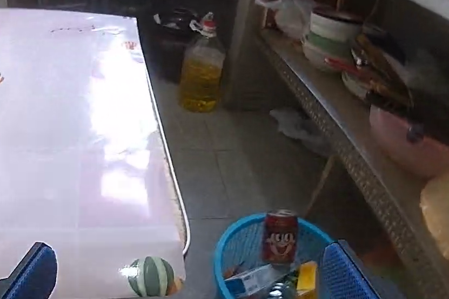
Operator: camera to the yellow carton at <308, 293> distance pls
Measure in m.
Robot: 0.463 meters
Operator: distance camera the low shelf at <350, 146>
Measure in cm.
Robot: 58.0 centimeters
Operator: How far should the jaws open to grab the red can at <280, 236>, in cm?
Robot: 6.1 centimeters
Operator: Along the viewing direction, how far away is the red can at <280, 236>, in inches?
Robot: 21.2 inches
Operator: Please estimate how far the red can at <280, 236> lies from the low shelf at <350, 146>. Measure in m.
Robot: 0.220 meters
